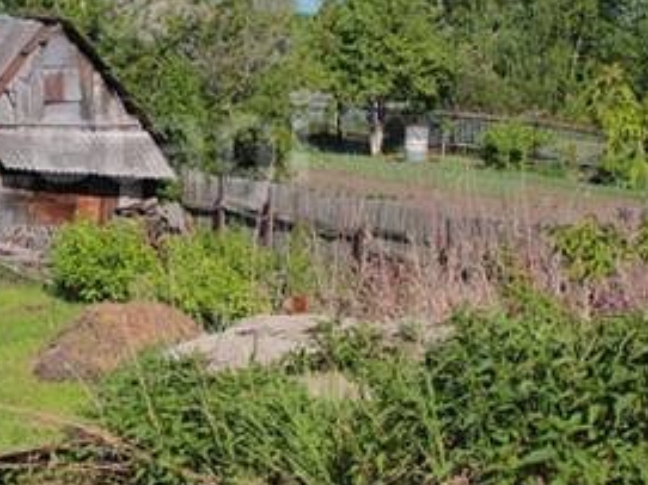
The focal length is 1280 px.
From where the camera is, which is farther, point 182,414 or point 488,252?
point 488,252

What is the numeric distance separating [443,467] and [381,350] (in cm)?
154

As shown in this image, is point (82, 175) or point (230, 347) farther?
point (82, 175)

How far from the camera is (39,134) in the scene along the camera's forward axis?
68.0 feet

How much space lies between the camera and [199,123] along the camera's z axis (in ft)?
77.0

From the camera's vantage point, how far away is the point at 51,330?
15137 millimetres

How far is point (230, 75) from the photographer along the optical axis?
25248 millimetres

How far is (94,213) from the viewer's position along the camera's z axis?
20647 millimetres

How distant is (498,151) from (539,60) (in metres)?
12.4

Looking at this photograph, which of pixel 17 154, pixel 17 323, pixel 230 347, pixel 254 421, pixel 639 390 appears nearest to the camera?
pixel 639 390

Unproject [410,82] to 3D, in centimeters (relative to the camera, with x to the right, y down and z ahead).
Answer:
(310, -584, 4673)

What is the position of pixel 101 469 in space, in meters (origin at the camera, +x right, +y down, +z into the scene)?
(-1.29, 1.31, 7.39)

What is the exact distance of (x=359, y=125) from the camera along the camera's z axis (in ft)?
177

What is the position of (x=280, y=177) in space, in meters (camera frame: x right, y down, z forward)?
(-0.84, -1.25, 24.60)

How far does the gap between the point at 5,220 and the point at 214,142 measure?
494 centimetres

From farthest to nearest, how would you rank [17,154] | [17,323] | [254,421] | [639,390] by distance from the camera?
[17,154] → [17,323] → [254,421] → [639,390]

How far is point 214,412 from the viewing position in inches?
289

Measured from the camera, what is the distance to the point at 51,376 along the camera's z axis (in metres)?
12.8

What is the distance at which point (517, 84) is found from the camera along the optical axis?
49875mm

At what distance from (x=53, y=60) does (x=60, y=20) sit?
0.73 meters

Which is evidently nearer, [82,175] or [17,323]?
[17,323]

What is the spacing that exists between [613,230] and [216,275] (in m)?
6.86

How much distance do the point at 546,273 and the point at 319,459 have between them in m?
3.02
